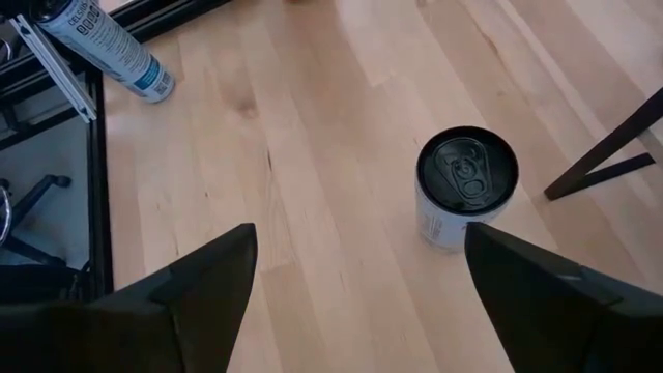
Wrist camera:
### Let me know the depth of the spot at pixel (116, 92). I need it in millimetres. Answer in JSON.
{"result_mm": 509}

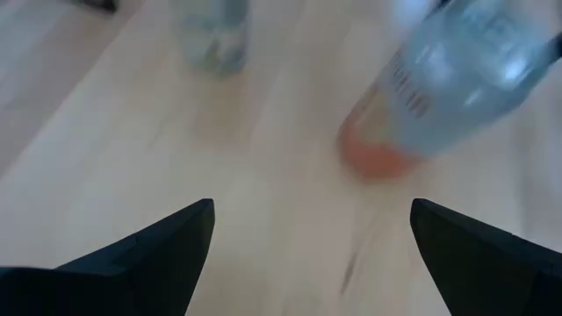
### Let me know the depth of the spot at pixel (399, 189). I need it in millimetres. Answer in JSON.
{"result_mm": 229}

